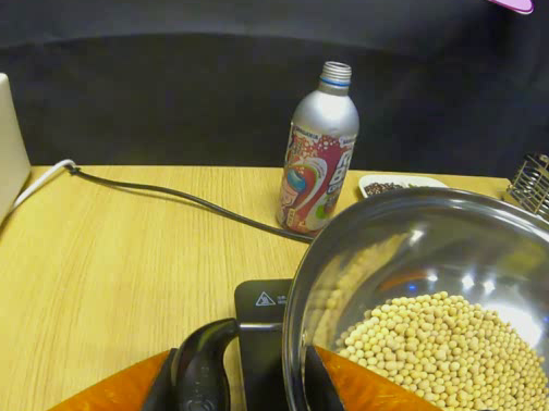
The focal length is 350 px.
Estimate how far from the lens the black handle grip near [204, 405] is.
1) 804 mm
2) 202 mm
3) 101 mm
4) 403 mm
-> 3
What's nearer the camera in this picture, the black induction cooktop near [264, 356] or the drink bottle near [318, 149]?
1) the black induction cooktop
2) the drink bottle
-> 1
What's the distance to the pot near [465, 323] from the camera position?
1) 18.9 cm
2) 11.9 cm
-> 1
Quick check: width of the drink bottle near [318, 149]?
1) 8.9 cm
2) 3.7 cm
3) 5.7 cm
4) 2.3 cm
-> 3
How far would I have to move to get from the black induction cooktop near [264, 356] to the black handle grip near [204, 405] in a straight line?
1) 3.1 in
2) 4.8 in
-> 1
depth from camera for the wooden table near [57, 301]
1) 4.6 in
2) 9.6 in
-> 2
